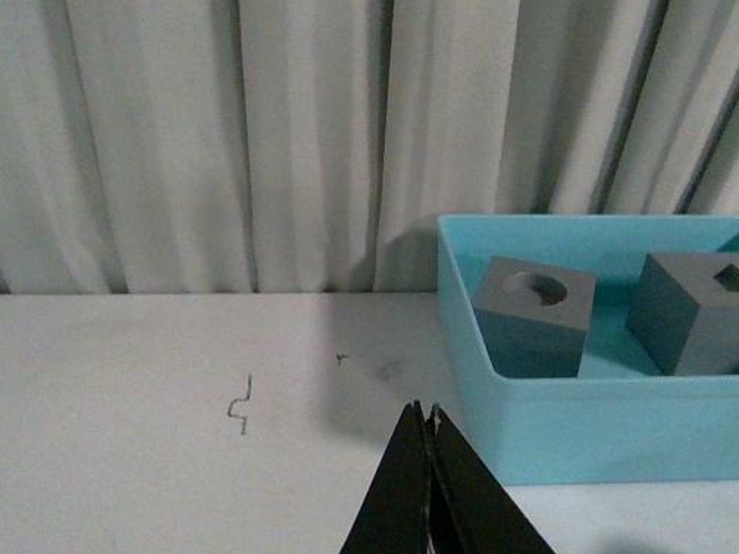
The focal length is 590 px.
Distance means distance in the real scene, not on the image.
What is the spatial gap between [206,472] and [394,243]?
10.94 inches

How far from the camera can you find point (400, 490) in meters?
0.08

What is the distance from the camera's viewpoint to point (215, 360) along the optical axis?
1.688 feet

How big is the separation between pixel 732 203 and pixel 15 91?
65.6 centimetres

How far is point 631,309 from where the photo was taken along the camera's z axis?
554 millimetres

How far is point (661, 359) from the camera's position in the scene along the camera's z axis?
504mm

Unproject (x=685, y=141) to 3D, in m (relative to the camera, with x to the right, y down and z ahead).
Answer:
(0.288, -0.123, 0.539)

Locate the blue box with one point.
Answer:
(622, 418)

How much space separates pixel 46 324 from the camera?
54.9 cm

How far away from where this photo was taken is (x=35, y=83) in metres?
0.47

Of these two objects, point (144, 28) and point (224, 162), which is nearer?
point (144, 28)

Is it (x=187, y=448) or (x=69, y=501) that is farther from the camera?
(x=187, y=448)

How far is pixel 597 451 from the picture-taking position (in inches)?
15.24

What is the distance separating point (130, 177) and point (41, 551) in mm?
305

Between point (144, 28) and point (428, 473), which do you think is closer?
point (428, 473)

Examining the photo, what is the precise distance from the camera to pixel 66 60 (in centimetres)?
47.0

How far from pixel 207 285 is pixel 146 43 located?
9.41 inches

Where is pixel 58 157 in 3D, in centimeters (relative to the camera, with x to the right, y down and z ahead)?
(-27.3, -10.4, 50.7)
